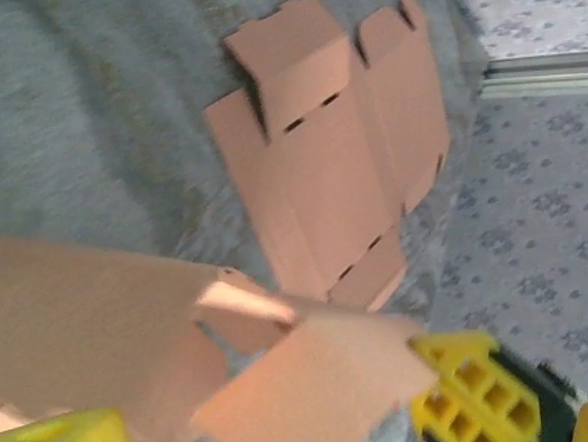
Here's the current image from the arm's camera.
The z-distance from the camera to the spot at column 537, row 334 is 66 cm.
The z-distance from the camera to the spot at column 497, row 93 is 79 cm.
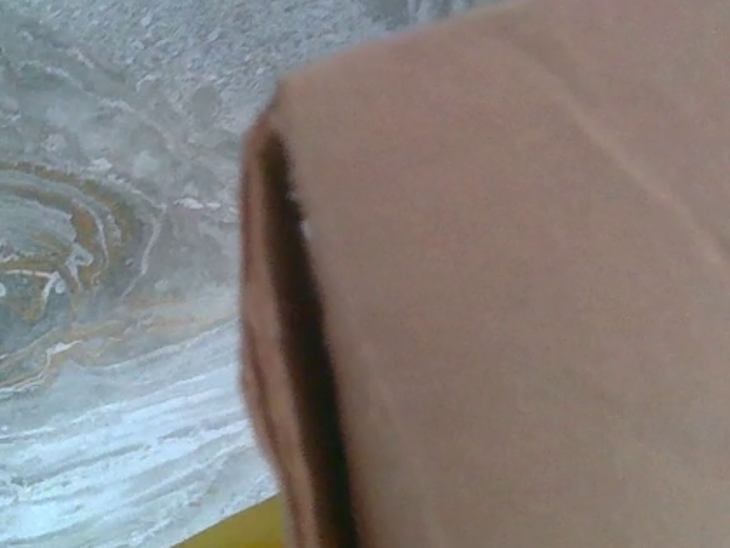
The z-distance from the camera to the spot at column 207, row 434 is 28 cm.
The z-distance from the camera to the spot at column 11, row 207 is 21 cm.
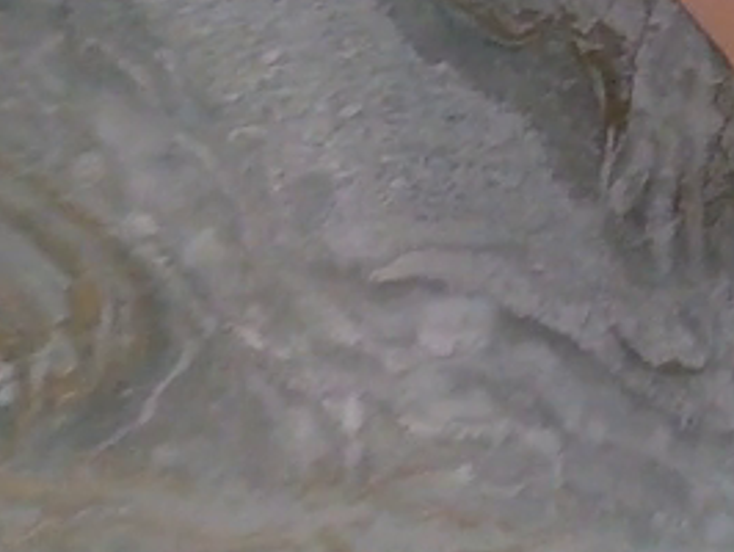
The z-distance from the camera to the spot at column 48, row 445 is 22 cm.
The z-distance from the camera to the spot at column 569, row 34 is 30 cm.
